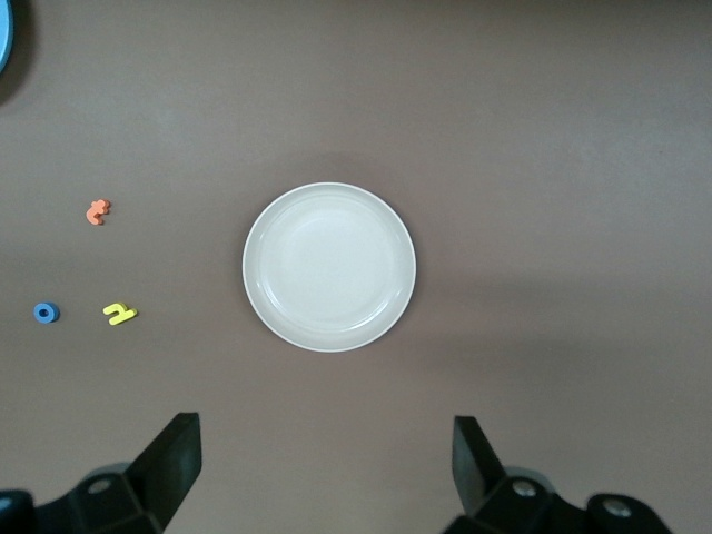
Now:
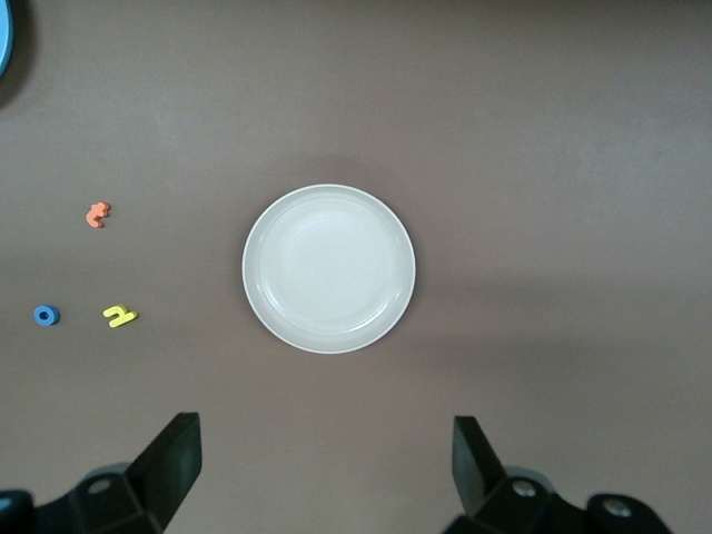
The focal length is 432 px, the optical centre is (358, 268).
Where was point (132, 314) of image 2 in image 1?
[132, 311]
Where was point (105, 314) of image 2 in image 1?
[105, 311]
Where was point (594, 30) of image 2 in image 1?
[596, 29]
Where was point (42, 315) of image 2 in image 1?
[42, 312]
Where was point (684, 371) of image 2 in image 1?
[684, 370]
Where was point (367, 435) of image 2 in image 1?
[367, 434]
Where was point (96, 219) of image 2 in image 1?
[96, 217]
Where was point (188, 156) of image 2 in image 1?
[189, 153]
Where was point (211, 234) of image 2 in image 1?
[212, 231]
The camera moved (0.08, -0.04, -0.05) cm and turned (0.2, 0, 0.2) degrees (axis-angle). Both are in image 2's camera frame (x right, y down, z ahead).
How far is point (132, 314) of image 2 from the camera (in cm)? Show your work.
Match in image 1: (132, 311)
Lens distortion: small
With the camera's turn undone = (132, 311) rotated by (-0.2, 0, -0.2) degrees = (132, 313)
Parallax in y = 313 - 314 = -1 px, too small to triangulate
Estimated depth ≈ 52.1 cm
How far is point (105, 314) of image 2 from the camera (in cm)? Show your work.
Match in image 1: (105, 311)
Lens distortion: small
With the camera's turn undone = (105, 311) rotated by (-0.2, 0, -0.2) degrees = (105, 313)
Parallax in y = 313 - 314 = -1 px, too small to triangulate
Estimated depth ≈ 51.9 cm
